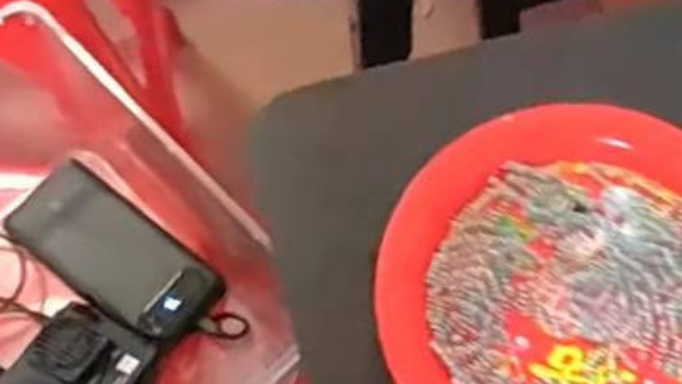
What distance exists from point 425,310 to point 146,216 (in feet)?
1.197

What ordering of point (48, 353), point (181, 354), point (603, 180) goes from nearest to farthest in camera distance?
1. point (603, 180)
2. point (48, 353)
3. point (181, 354)

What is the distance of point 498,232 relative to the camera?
0.382 metres

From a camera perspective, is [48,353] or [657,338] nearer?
[657,338]

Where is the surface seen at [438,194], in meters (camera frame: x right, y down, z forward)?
(0.041, 0.001, 0.384)

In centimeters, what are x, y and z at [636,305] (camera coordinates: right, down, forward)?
(12.1, 4.6, 36.4)

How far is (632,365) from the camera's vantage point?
14.07 inches

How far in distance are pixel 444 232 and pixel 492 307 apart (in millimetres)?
38

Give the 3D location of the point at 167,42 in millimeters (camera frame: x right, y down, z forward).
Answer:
(-221, -192, 1216)

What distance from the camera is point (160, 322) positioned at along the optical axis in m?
0.643

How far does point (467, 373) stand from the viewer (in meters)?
0.355

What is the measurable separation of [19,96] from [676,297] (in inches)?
34.57

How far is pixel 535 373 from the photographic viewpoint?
0.358m

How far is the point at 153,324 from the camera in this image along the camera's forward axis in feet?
2.118

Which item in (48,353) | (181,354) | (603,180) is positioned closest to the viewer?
(603,180)

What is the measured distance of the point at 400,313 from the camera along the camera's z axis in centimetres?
36.1

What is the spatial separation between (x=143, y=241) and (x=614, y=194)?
0.398 meters

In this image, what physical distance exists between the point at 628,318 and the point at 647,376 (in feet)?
0.081

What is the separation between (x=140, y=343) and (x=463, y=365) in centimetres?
32.8

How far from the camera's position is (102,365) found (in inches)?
23.98

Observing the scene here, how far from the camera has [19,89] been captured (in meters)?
1.072

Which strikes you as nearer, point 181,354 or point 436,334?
point 436,334
